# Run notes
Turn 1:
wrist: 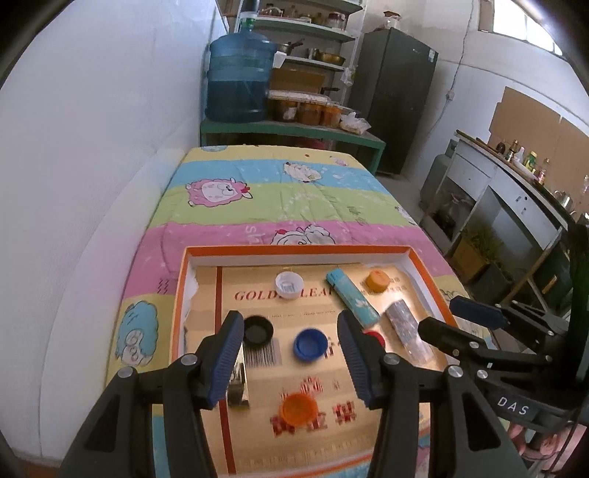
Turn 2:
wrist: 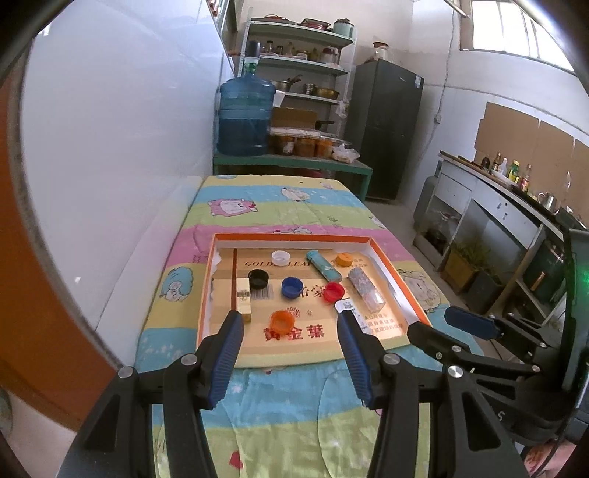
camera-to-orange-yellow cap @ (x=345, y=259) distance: 390 millimetres
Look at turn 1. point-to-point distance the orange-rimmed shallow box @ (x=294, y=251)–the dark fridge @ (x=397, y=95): 2026 millimetres
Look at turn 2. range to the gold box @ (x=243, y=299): 277 millimetres
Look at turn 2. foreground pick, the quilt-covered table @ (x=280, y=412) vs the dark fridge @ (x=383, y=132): the quilt-covered table
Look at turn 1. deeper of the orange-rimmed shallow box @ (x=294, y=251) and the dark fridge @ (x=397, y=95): the dark fridge
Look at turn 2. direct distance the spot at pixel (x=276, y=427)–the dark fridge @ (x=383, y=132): 2262 millimetres
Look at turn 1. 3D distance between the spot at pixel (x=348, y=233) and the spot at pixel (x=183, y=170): 370 millimetres
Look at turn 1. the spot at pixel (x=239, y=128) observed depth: 748 millimetres
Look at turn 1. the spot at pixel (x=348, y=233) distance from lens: 342 millimetres
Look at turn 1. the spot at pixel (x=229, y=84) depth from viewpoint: 657 millimetres
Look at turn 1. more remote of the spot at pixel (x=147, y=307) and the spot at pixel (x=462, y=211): the spot at pixel (x=462, y=211)
